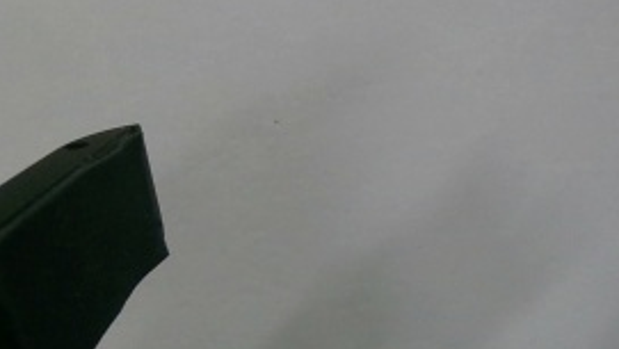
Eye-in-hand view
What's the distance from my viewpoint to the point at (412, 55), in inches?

~7.6 inches

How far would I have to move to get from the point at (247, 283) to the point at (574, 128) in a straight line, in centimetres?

~12.6 centimetres

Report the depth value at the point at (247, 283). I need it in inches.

~6.2 inches

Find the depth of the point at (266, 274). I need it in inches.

~6.2 inches

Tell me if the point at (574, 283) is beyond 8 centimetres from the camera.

yes

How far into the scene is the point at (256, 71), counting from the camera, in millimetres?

~197 millimetres

